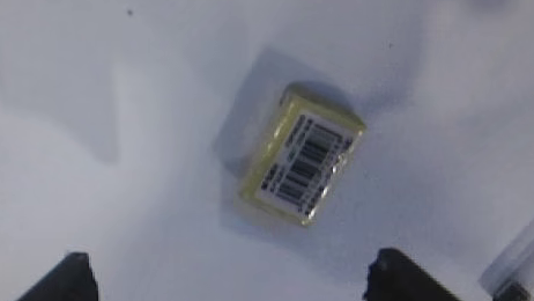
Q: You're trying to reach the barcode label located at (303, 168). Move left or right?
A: right
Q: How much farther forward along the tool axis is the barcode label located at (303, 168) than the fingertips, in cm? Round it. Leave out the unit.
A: 3
